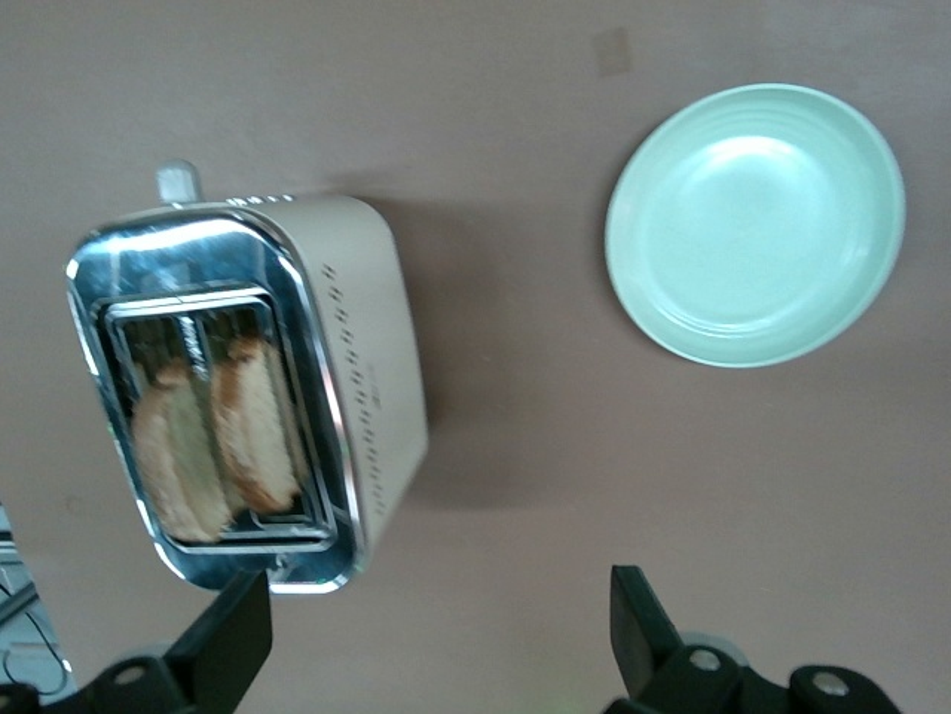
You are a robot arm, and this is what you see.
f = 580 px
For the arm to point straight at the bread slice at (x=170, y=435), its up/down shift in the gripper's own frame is 0.4 in up.
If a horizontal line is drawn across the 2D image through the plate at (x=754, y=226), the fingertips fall below it.
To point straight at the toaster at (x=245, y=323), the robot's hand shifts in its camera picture up.
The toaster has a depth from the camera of 12.7 in.
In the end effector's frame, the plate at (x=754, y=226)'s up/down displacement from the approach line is 5.5 in up.
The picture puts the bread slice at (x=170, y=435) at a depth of 12.1 in.
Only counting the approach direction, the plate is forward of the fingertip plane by 10.8 in.
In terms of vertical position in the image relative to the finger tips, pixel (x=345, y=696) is further down.
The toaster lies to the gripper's left.
